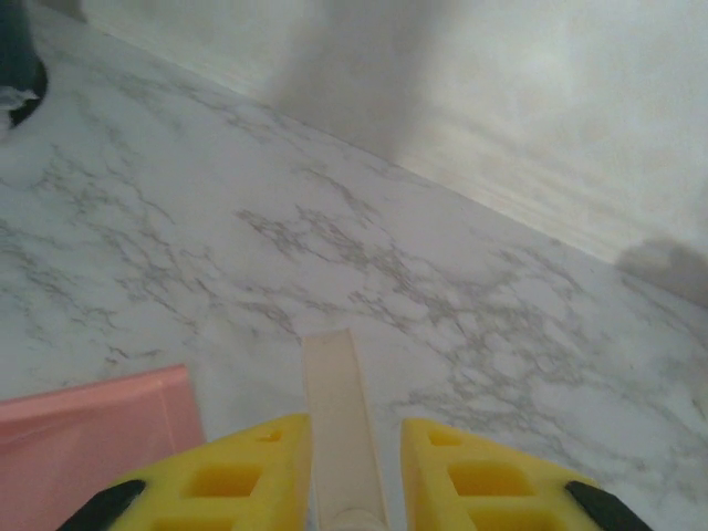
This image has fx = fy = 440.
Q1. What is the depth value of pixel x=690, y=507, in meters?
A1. 0.313 meters.

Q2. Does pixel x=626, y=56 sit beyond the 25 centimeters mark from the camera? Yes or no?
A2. Yes.

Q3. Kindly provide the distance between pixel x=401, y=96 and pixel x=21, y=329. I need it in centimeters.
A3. 36.0 centimeters.

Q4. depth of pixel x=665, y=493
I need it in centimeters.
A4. 31.4 centimeters.

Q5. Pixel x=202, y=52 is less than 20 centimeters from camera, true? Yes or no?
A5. No.

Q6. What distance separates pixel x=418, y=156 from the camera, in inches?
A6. 18.3 inches.

